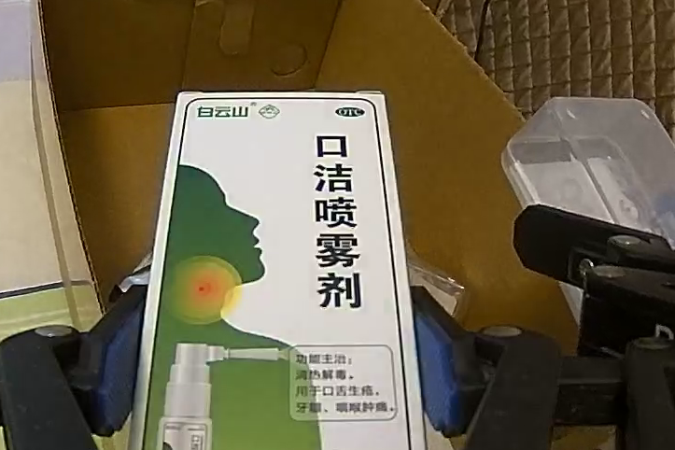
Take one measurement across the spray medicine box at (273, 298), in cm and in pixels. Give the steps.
True size ≈ 5.2 cm
Edges: (147, 298), (410, 300)
Apparent size = √((410 − 147)² + (300 − 298)²) = 263 px
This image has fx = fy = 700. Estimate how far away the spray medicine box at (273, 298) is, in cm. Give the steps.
Distance = focal length × true size / apparent size = 700 × 5.2 / 263 = 13.8 cm
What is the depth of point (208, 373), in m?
0.123
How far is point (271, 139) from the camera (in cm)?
16.6
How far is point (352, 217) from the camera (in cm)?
14.9
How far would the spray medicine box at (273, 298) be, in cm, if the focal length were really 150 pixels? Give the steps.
Distance = focal length × true size / apparent size = 150 × 5.2 / 263 = 3.0 cm
